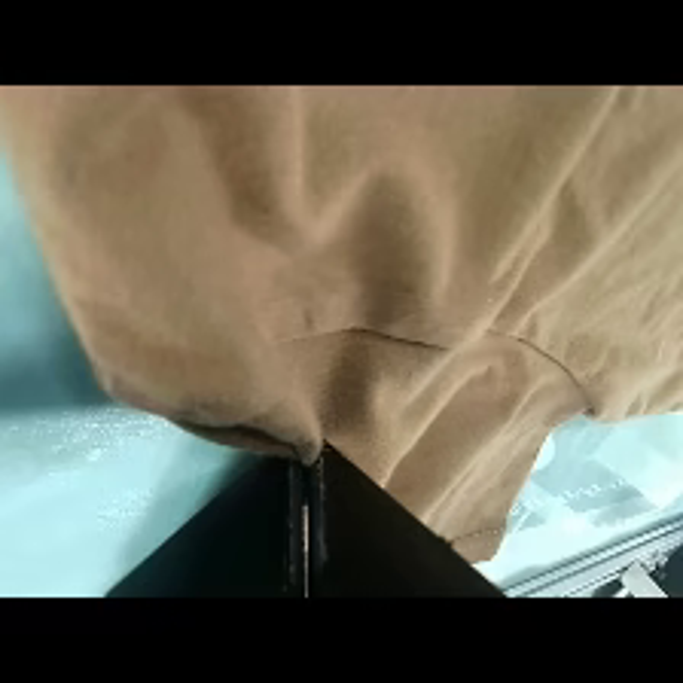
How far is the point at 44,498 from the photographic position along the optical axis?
154 mm

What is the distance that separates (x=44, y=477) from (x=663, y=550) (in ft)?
1.896

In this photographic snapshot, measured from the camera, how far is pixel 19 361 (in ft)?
0.425

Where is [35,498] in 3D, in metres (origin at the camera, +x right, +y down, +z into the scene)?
(-0.059, 0.030, 0.153)

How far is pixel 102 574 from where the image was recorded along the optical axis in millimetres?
181

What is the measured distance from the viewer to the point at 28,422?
0.139 meters

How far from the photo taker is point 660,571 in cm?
61.1

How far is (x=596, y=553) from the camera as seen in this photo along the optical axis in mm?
486

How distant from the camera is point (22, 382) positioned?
132 millimetres

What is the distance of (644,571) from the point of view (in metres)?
0.572

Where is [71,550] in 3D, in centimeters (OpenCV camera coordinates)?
(-5.7, 4.6, 16.9)

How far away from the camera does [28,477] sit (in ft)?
0.485

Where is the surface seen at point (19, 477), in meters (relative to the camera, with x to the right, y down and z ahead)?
(-0.060, 0.025, 0.147)
